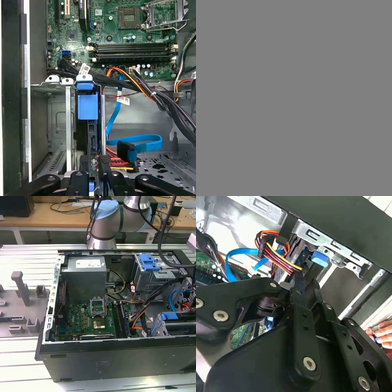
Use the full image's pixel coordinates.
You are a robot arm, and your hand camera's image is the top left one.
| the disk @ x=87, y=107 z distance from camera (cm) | 17.8 |
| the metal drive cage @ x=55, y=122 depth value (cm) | 32.8 |
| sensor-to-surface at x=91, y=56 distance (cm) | 30.5 |
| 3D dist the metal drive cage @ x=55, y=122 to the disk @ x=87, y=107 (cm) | 17.3 |
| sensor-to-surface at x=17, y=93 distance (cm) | 15.8 |
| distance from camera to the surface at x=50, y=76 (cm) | 17.6 |
